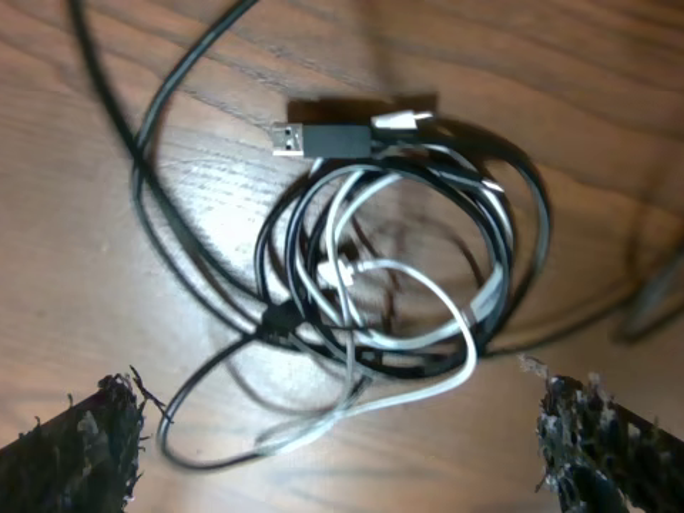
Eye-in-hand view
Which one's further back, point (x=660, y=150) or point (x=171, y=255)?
point (x=171, y=255)
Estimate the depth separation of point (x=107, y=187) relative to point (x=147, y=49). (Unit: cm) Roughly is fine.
3
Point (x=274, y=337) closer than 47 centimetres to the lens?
Yes.
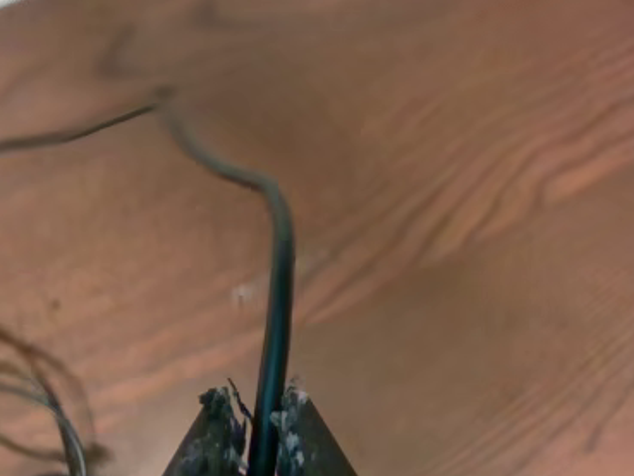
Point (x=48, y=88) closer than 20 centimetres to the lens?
No.
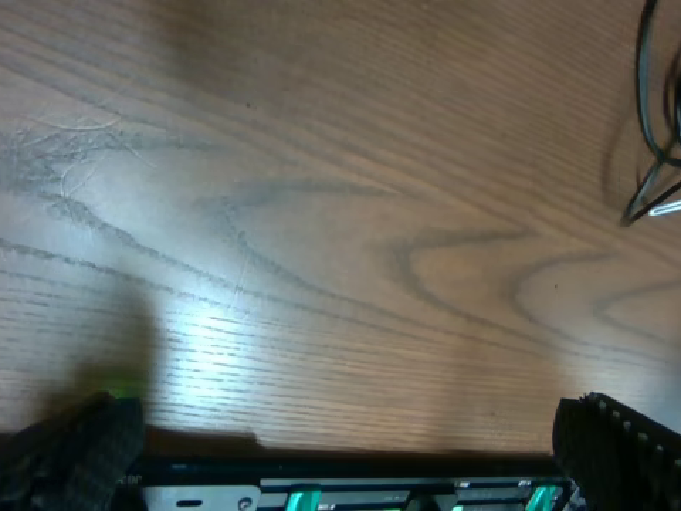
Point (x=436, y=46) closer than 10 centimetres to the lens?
No.
